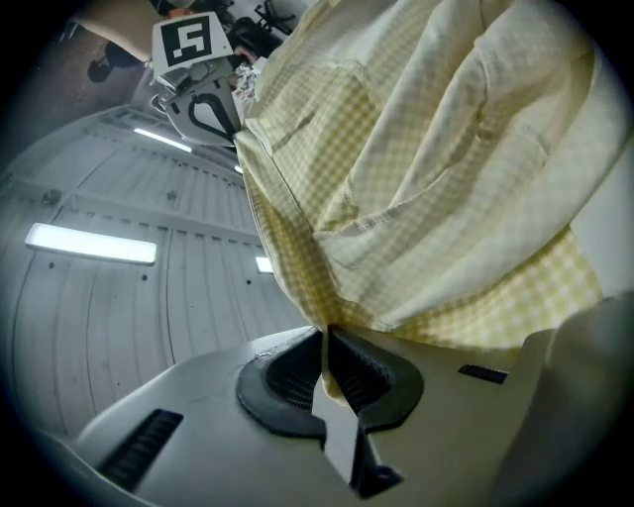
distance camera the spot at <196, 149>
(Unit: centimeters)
Approx. 254.2 centimeters.

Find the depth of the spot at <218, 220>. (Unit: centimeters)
Approx. 208.7 centimeters.

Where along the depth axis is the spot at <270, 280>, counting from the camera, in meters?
Approx. 2.108 meters.

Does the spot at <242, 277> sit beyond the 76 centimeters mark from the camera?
Yes.

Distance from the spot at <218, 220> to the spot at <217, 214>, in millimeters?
Approx. 144 millimeters.

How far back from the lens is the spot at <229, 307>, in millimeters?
Approx. 1408 millimeters.

